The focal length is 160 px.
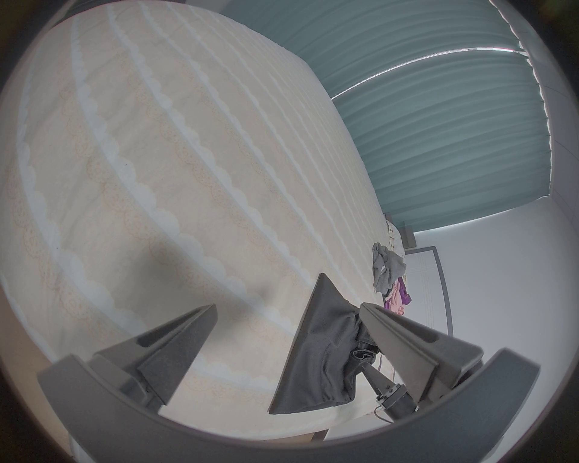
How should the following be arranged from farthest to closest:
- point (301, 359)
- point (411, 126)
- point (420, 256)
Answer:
point (420, 256)
point (411, 126)
point (301, 359)

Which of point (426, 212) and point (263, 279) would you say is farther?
point (426, 212)

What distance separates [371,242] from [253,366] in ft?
2.11

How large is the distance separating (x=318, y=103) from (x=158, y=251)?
764mm

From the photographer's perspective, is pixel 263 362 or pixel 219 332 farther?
pixel 263 362

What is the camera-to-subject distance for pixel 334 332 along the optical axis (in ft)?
0.78

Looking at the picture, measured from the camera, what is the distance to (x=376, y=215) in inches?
35.83

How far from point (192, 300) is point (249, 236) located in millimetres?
86

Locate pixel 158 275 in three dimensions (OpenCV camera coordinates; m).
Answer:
(-0.097, 0.033, 0.094)

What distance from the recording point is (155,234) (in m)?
0.10

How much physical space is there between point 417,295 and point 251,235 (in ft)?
5.14

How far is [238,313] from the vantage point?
0.14 metres

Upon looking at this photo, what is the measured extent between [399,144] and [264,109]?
1.47 meters

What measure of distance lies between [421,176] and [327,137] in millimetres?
1384

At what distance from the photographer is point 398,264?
566 millimetres

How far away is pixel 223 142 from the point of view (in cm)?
16.3

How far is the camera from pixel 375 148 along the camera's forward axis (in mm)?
1239

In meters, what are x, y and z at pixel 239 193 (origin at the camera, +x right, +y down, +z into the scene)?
(-0.056, -0.044, 0.170)

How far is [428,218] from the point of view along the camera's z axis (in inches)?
56.04

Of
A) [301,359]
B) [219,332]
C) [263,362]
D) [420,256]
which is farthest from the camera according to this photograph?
[420,256]

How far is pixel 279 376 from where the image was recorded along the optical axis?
0.489 ft

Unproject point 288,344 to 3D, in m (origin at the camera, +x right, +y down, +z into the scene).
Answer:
(0.000, 0.146, 0.175)
